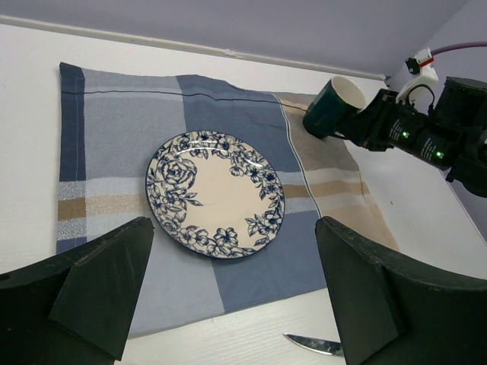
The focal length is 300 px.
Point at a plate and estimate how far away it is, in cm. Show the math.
Position in the image: (215, 195)
Edges: (150, 161), (280, 226)
Size in pixels = sqrt((280 - 150)^2 + (226 - 161)^2) = 145 px
True size: about 21.4 cm
Distance from the camera = focal length * true size / size in pixels = 300 * 21.4 / 145 = 44.3 cm
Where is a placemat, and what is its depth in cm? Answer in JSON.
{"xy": [119, 117], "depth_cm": 45.6}
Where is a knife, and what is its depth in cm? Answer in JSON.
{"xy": [329, 347], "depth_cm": 41.3}
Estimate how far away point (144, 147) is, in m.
0.449
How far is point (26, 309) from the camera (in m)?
0.064
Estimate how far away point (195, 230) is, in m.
0.414
